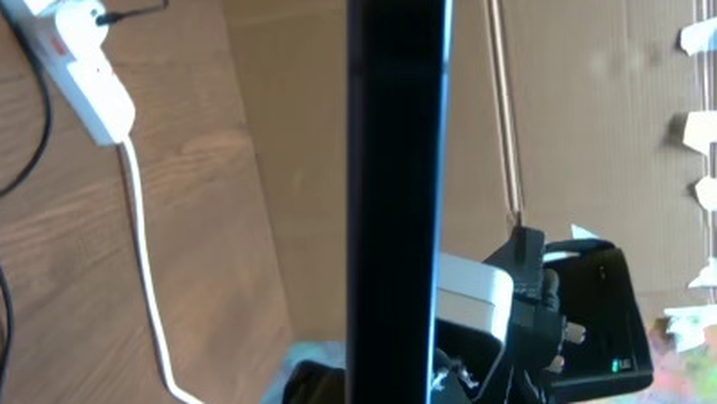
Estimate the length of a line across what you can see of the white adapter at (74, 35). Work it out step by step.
Actual span ≈ 5.8 cm
Edge pixels: (42, 58), (96, 21)
Apparent span = √((96 − 42)² + (58 − 21)²) = 65 px
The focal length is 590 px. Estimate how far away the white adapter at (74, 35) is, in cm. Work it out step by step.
Distance = focal length × actual span ÷ apparent span = 590 × 5.8 ÷ 65 = 52.6 cm
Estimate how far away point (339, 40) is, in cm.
97.2
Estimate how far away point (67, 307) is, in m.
0.545
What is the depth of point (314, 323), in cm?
112.6
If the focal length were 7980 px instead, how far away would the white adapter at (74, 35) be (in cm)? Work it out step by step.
Distance = focal length × actual span ÷ apparent span = 7980 × 5.8 ÷ 65 = 712.1 cm
